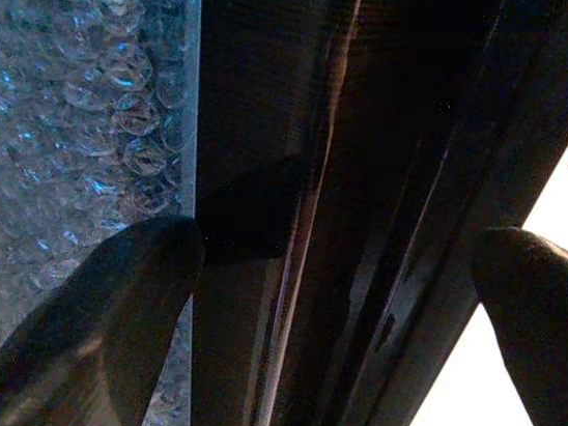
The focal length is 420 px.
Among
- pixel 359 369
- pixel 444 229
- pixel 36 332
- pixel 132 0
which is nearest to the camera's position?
pixel 36 332

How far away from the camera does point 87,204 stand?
0.10 m

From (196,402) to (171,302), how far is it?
0.249 feet

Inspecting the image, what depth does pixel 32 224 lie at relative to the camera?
0.370ft

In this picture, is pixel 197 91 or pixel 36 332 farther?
pixel 197 91

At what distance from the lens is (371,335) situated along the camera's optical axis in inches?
5.71

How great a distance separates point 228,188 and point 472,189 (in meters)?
0.06

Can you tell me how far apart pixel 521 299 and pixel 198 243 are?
69mm

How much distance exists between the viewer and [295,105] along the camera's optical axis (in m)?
0.08

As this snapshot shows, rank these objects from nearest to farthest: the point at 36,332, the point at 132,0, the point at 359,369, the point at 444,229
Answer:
the point at 36,332 < the point at 132,0 < the point at 444,229 < the point at 359,369

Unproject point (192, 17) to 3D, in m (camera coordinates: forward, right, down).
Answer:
(0.084, -0.018, -0.039)

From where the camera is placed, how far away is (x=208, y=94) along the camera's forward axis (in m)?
0.08

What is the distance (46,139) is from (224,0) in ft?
0.17

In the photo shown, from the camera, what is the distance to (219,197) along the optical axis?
0.09m

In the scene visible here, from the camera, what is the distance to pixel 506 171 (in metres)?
0.10

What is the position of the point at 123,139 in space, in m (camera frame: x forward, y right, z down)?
(0.095, -0.036, -0.016)

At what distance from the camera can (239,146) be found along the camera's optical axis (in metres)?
0.09

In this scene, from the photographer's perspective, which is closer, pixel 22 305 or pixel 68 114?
pixel 68 114

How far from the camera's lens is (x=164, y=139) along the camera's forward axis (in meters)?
0.10

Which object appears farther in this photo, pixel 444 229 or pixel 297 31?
pixel 444 229

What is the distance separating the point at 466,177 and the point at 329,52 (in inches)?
1.99

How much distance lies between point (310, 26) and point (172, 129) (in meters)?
0.04

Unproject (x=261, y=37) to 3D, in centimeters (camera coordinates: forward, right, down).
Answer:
(7.5, -0.4, -3.1)
